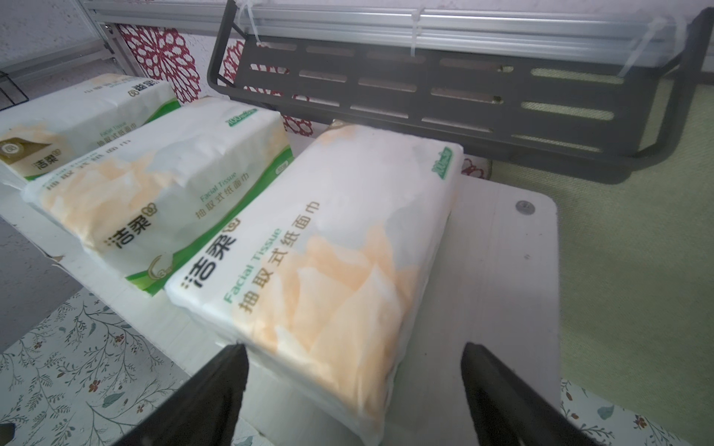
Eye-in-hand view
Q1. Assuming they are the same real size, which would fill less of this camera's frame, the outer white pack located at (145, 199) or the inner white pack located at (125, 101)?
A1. The inner white pack.

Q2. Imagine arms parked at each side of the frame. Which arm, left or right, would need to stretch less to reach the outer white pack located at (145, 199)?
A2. Left.

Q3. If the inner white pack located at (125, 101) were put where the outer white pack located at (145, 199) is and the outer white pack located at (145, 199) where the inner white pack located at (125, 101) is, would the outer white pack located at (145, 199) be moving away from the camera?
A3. Yes.

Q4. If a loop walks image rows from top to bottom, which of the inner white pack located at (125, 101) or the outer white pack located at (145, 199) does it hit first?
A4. The inner white pack.

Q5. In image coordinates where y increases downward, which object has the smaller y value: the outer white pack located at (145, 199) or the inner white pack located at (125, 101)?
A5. The inner white pack.

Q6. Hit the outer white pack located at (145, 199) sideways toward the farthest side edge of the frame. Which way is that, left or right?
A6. Right.

